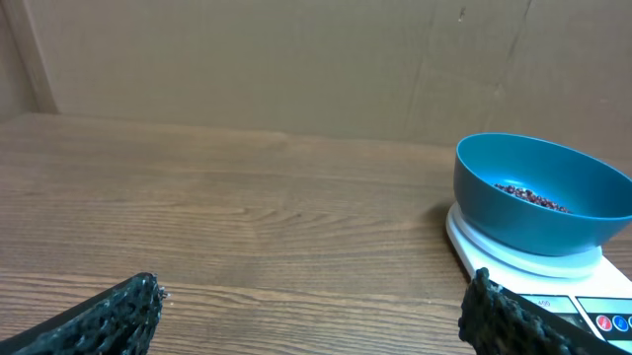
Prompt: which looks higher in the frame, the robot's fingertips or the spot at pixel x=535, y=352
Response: The robot's fingertips

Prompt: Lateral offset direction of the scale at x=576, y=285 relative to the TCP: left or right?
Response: Right

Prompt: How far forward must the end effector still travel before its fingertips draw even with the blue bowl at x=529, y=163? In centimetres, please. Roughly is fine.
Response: About 29 centimetres

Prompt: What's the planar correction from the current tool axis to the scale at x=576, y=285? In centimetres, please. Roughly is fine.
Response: Right 24 centimetres, down 15 centimetres

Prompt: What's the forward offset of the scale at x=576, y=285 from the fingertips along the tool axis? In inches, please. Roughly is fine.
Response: About 6 inches

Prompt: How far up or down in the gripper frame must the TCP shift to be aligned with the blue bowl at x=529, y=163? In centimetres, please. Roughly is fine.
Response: Down 8 centimetres

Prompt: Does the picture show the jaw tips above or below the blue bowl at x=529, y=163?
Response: Below

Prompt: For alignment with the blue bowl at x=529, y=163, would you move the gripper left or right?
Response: Right

